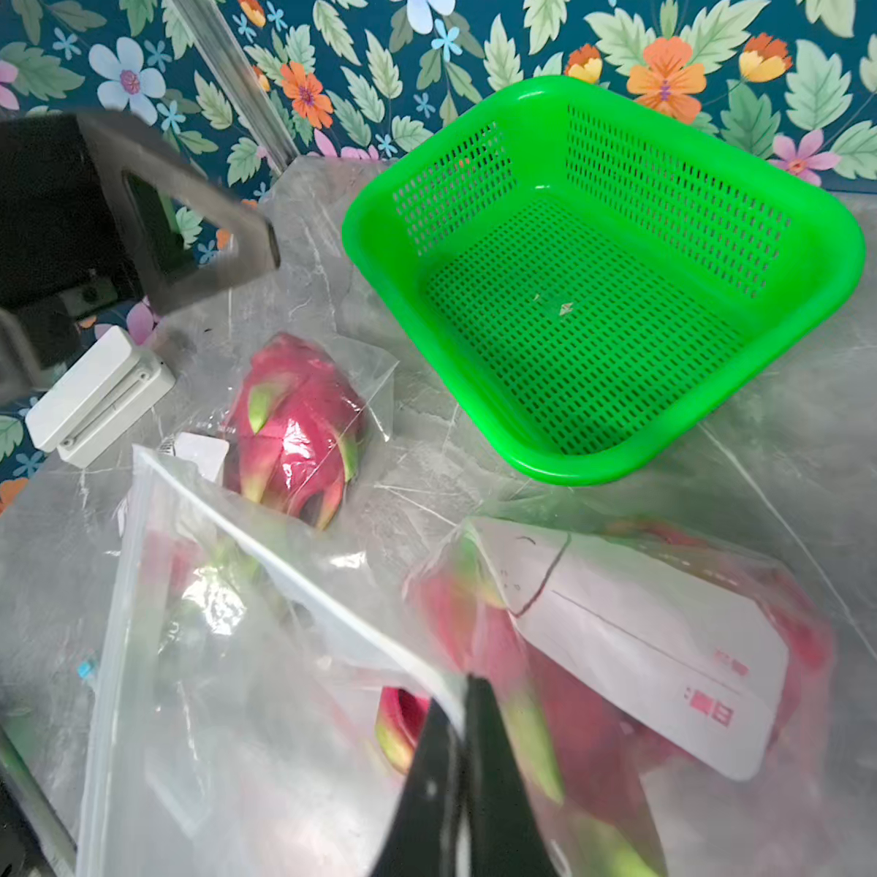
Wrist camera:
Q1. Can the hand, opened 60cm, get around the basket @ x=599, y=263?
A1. Yes.

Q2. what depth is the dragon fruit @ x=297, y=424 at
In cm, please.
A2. It's roughly 36.2cm from the lens.

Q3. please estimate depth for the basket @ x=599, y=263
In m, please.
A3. 0.470m from the camera.

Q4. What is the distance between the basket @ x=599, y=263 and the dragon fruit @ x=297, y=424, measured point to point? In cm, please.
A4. That's roughly 31.2cm.

